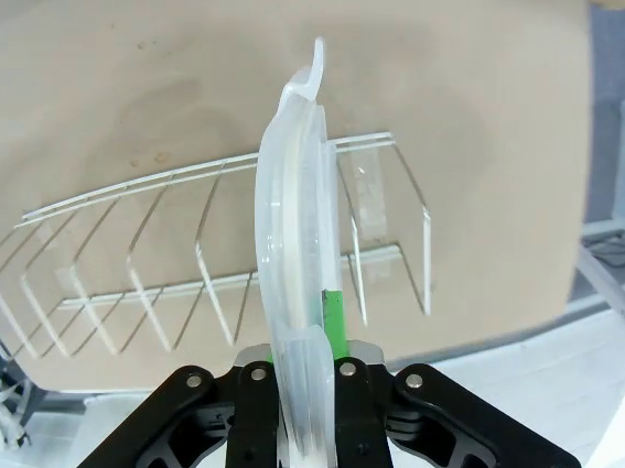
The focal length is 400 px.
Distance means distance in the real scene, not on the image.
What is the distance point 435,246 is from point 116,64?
25.1 cm

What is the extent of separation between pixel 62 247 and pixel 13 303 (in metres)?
0.11

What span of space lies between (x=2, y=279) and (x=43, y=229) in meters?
0.10

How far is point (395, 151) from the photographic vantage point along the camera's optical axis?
0.796 ft

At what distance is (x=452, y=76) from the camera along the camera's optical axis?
0.22 m

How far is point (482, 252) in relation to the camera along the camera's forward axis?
0.869 feet

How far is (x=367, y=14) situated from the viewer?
20.9 cm

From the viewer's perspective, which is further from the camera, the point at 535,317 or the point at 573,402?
the point at 573,402

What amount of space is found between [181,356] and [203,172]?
0.548ft

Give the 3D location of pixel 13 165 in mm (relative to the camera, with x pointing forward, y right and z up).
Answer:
(261, -246, 55)

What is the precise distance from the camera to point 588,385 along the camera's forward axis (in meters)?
1.16

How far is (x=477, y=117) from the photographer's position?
22.7 centimetres

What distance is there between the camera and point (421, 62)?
0.712 feet

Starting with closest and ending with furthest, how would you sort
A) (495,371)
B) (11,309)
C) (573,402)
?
(11,309), (573,402), (495,371)

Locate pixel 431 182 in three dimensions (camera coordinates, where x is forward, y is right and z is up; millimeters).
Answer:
(247, 76, 33)

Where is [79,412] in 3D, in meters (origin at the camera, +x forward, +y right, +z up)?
(2.047, -1.475, -1.119)

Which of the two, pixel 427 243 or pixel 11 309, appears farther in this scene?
pixel 11 309

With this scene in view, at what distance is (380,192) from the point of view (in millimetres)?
254

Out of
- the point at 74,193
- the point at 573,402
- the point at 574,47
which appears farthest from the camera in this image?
the point at 573,402

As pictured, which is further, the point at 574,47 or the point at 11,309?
the point at 11,309

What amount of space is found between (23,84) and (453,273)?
35.5cm

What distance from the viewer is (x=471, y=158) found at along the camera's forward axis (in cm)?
23.8

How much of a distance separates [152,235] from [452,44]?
241 millimetres
